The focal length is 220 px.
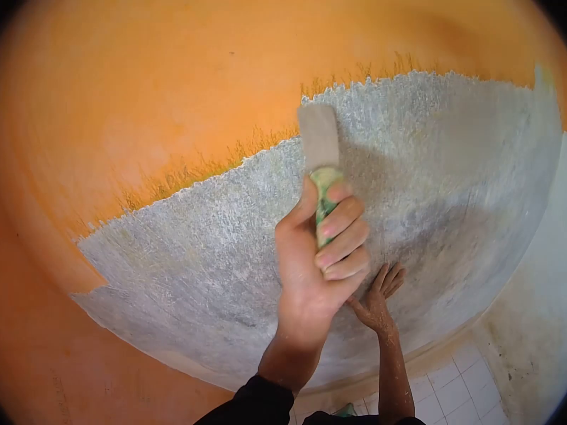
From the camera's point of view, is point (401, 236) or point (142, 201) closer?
point (142, 201)

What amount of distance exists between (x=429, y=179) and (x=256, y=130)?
28.1 centimetres

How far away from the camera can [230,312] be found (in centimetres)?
41.9

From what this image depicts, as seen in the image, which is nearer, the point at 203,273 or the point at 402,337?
the point at 203,273

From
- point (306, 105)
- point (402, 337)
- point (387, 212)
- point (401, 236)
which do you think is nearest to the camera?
point (306, 105)

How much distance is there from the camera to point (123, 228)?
268mm

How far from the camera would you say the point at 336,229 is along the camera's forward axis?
18.0 centimetres

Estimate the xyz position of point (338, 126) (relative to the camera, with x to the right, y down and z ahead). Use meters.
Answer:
(0.066, -0.103, 0.241)

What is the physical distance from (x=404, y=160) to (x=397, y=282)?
11.75 inches

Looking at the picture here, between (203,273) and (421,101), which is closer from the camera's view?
(421,101)

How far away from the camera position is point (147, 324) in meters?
0.43

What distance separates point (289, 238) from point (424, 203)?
282 millimetres

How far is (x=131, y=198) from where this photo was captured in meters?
0.24

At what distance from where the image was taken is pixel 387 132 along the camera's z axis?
25.1 centimetres

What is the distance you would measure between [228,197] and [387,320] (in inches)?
15.82

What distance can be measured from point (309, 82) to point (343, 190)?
127 millimetres

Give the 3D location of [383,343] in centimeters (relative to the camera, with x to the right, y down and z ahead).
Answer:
(21.7, 27.9, 37.1)

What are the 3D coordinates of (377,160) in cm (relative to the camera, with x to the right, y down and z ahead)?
(12.7, -7.1, 27.2)

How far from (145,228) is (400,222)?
414 millimetres

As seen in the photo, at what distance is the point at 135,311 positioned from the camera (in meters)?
0.39

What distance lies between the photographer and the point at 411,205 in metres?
0.32

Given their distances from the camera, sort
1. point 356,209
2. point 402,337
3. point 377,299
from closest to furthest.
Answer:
point 356,209 → point 377,299 → point 402,337

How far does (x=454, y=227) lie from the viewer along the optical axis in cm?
38.0
